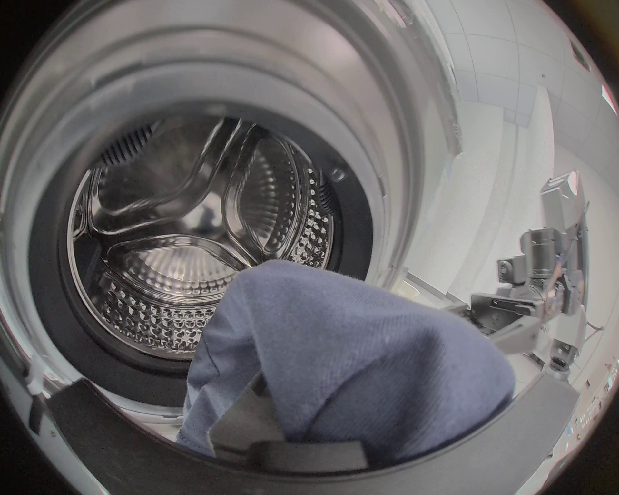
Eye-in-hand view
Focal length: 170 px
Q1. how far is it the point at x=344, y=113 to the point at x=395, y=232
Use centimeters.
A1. About 14.8cm

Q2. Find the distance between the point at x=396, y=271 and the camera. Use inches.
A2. About 9.3in

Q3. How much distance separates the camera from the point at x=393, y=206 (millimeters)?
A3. About 159mm

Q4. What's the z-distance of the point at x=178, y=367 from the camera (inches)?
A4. About 6.1in

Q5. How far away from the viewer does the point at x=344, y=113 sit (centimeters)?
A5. About 8.0cm

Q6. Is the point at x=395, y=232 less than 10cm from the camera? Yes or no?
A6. No

